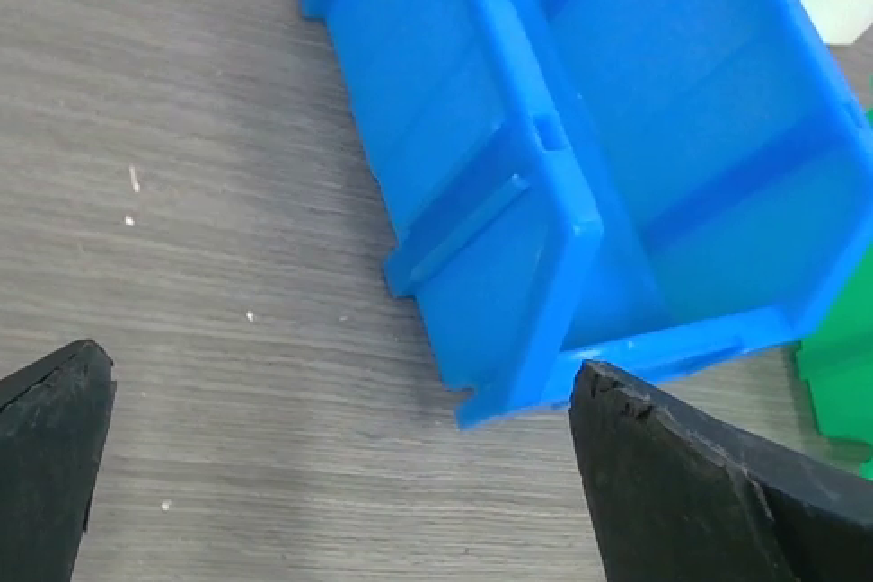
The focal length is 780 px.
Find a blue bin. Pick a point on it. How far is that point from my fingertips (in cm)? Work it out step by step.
Where the fingertips would meet: at (338, 374), depth ≈ 14.9 cm
Blue bin: at (633, 169), depth ≈ 36.4 cm
Forward = object depth − fingertip depth = 36.4 − 14.9 = 21.5 cm
Right of the fingertips ≈ 13.4 cm
Down from the fingertips ≈ -6.9 cm
Straight-line distance = √(forward² + right² + down²) = √(21.5² + 13.4² + (-6.9)²) = 26.3 cm
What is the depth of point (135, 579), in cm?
23.7
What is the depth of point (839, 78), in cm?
28.3
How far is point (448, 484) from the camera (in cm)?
28.7
